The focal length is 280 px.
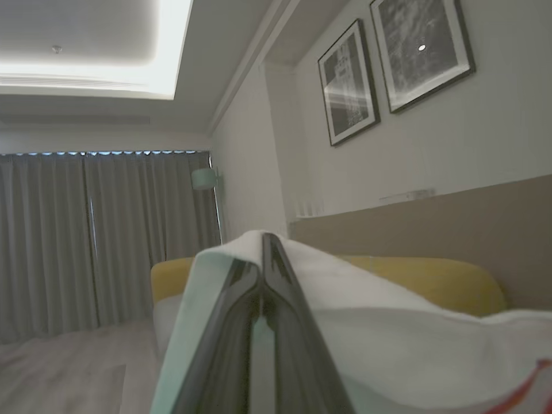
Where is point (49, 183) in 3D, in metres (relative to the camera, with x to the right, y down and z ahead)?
(-2.662, -0.286, 3.094)

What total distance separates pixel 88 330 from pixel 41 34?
288.5cm

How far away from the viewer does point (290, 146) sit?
2202 millimetres

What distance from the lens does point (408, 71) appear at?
1.380 m

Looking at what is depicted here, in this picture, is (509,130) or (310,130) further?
(310,130)

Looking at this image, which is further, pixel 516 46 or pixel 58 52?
pixel 58 52

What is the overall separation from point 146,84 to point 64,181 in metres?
1.572

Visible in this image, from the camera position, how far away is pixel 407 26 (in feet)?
4.460

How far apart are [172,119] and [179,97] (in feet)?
1.641

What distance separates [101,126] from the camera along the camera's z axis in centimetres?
334.9

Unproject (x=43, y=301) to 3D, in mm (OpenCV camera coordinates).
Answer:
(-2616, 1059, 2897)

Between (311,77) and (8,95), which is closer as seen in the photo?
(311,77)

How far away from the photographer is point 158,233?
3525 mm

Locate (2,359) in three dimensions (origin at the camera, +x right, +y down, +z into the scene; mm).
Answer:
(-2488, 1382, 2230)

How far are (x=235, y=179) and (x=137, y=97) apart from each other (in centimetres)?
128.4

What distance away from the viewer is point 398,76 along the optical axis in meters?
1.433

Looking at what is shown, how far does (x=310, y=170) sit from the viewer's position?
7.352 feet

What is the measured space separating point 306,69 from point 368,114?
2.616 feet

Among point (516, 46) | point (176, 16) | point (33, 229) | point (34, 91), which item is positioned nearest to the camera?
point (516, 46)

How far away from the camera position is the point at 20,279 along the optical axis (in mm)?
2839

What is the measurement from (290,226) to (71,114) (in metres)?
2.783

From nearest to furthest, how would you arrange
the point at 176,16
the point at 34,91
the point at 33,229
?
1. the point at 176,16
2. the point at 34,91
3. the point at 33,229

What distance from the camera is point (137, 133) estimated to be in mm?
3523
